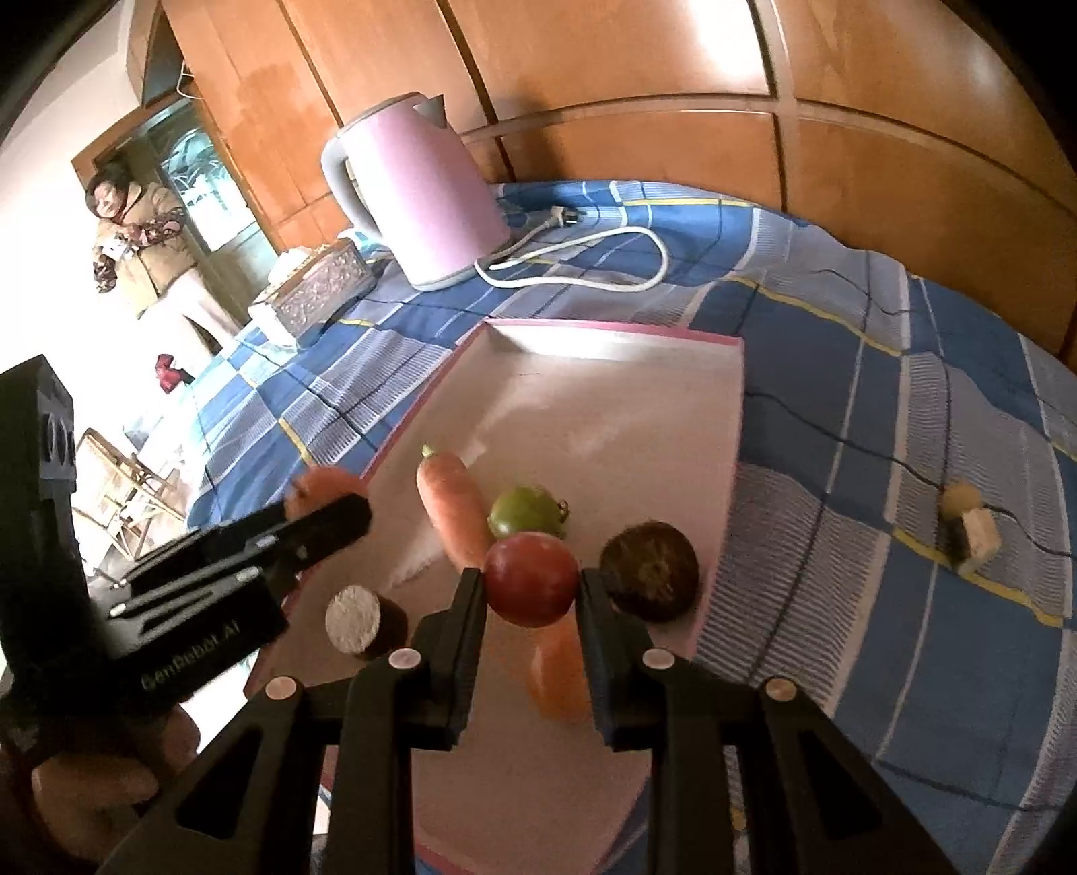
Output the position of the carrot relative to the camera: x, y, z in cm, axes x right, y down, z forward.

[-3.9, 1.7, 19.9]

